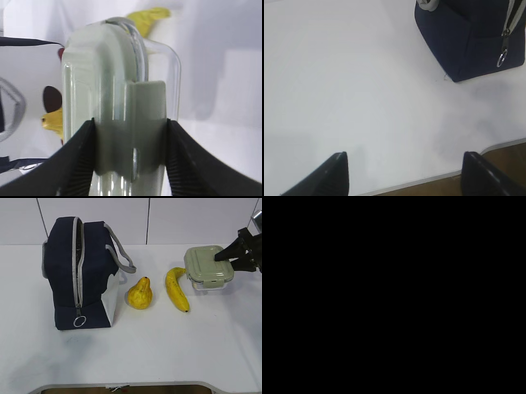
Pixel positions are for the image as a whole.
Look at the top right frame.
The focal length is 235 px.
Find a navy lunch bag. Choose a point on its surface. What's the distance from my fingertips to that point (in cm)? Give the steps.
Where the fingertips would meet: pixel (404, 169), depth ~ 12.0 cm
Navy lunch bag: pixel (472, 39), depth ~ 34.8 cm
Ahead = object depth - fingertip depth = 34.8 - 12.0 = 22.8 cm
Right of the fingertips ~ 10.3 cm
Down from the fingertips ~ -13.2 cm
Distance = sqrt(ahead**2 + right**2 + down**2) = sqrt(22.8**2 + 10.3**2 + (-13.2)**2) = 28.3 cm
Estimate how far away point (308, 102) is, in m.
0.44
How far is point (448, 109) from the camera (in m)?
0.40
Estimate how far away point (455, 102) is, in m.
0.41
